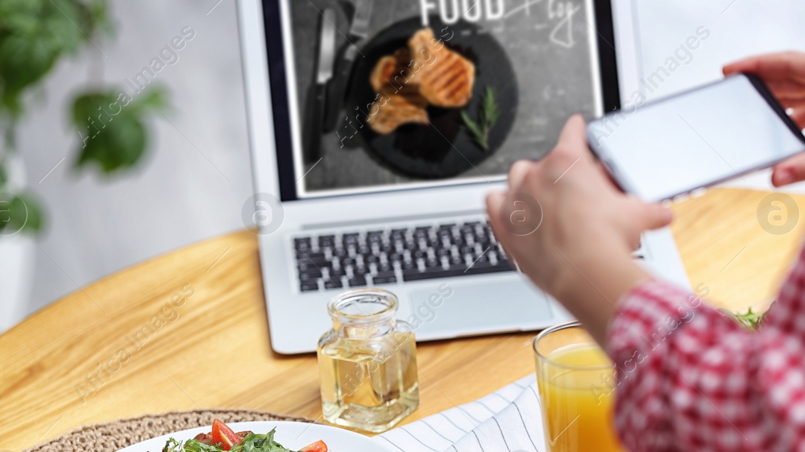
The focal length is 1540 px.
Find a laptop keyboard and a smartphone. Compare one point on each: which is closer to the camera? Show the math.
Laptop keyboard: pixel (397, 255), depth ≈ 141.2 cm
Smartphone: pixel (696, 138), depth ≈ 98.8 cm
Depths: 98.8 < 141.2
Answer: smartphone
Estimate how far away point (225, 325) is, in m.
1.372
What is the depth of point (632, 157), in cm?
96.6
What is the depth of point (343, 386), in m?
1.193
